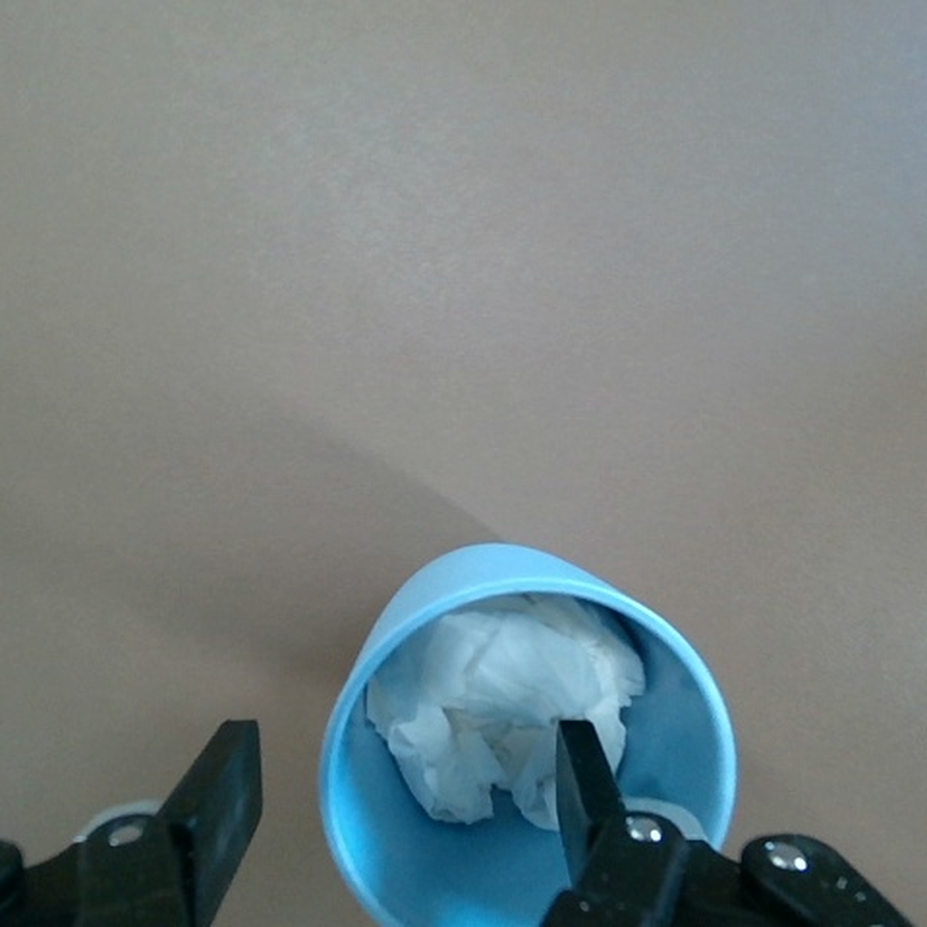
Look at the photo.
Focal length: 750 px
Q1. What is the current distance between the fingertips and the cup at [487, 873]?
A1. 0.037 m.

